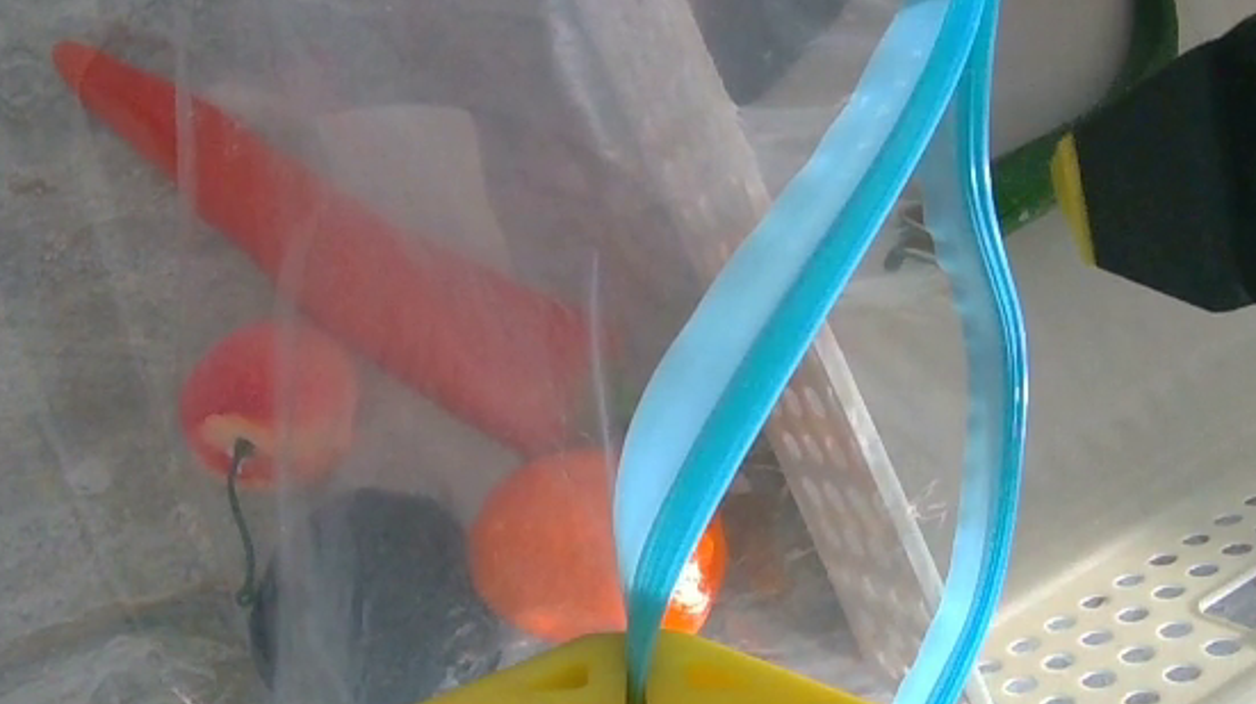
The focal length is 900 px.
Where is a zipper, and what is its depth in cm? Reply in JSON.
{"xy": [789, 297], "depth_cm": 8.7}
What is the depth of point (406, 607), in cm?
25.6
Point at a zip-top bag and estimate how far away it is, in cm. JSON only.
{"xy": [151, 69], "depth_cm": 25.5}
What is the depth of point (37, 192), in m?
0.24
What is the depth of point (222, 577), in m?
0.25
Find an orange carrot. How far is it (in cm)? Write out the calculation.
Position in the image: (333, 274)
Endpoints: (128, 143), (579, 399)
Apparent span = sqrt((579 - 128)**2 + (399 - 143)**2) = 519 px
Real span ~ 14.9 cm
Distance = focal length * real span / apparent span = 900 * 14.9 / 519 = 25.8 cm
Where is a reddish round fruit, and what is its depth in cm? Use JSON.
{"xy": [270, 402], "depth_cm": 25.5}
